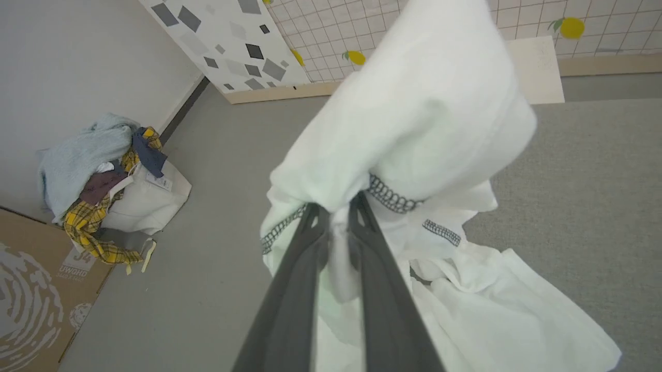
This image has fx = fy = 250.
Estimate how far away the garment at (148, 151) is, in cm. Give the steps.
True size: about 19.5 cm
Opposite edges: (138, 129), (161, 176)
Size in the image = sqrt((161 - 138)^2 + (176 - 129)^2) = 52 px
Depth = focal length * true size / size in the image = 250 * 19.5 / 52 = 93.8 cm
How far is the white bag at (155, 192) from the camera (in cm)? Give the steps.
True size: about 31.6 cm
Opposite edges: (131, 231), (172, 165)
Size in the image = sqrt((172 - 131)^2 + (231 - 165)^2) = 78 px
Depth = focal length * true size / size in the image = 250 * 31.6 / 78 = 101.3 cm
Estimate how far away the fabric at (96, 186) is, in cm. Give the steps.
True size: about 13.4 cm
Opposite edges: (82, 200), (114, 171)
Size in the image = sqrt((114 - 82)^2 + (200 - 171)^2) = 43 px
Depth = focal length * true size / size in the image = 250 * 13.4 / 43 = 77.9 cm
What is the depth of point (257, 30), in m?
0.881
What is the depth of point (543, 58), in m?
0.593
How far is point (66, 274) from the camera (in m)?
0.913
